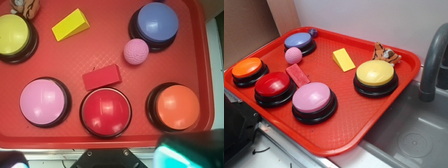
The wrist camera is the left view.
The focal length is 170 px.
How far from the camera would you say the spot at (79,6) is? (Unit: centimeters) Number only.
32.2
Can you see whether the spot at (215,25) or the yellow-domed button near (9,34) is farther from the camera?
spot at (215,25)
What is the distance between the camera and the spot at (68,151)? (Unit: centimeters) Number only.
27.0
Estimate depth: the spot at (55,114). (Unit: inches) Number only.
9.7
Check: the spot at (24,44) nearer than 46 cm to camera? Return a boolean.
True
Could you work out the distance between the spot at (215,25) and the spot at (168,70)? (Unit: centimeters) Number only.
15.0
